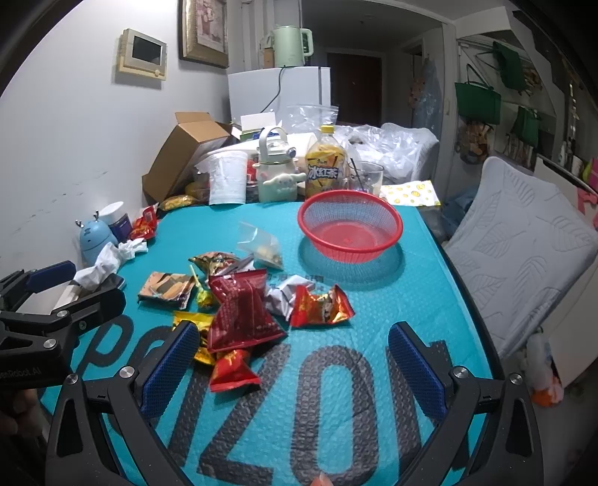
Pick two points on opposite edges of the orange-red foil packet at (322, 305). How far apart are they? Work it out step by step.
True size: about 7.1 cm
Opposite edges: (293, 306), (350, 305)
Apparent size = sqrt((350 - 293)^2 + (306 - 305)^2) = 57 px
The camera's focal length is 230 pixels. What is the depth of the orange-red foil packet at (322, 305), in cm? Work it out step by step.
Depth = focal length * true size / apparent size = 230 * 7.1 / 57 = 28.6 cm
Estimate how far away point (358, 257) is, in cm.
33.6
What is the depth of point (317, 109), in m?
0.675
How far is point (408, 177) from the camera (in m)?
0.629
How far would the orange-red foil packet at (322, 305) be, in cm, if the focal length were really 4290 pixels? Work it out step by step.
Depth = focal length * true size / apparent size = 4290 * 7.1 / 57 = 534.4 cm
